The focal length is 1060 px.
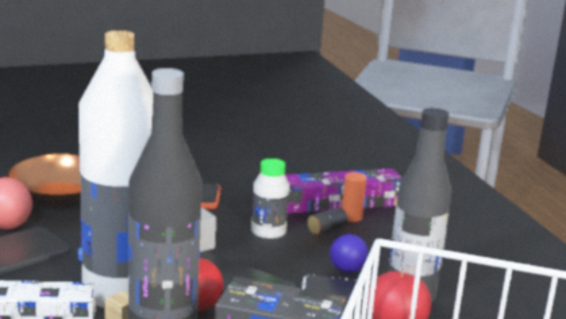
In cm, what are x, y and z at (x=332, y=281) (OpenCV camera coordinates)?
(6.1, 14.8, 128.4)

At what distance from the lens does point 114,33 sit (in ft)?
3.714

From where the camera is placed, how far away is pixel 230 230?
4.638 ft

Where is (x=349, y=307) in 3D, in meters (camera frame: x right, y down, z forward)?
(0.062, 0.138, 0.990)

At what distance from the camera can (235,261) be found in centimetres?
133.3

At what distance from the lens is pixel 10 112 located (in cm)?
177.2

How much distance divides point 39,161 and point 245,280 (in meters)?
0.520

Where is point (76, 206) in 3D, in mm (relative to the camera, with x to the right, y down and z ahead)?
(-285, 64, 1452)

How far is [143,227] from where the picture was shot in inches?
42.32

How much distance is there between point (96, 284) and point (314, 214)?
385 mm

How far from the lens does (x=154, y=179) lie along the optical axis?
41.62 inches

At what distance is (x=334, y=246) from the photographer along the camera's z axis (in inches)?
51.65

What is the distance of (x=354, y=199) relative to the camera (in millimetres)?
1451

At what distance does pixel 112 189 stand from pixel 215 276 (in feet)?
0.507

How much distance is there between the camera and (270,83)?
6.570ft
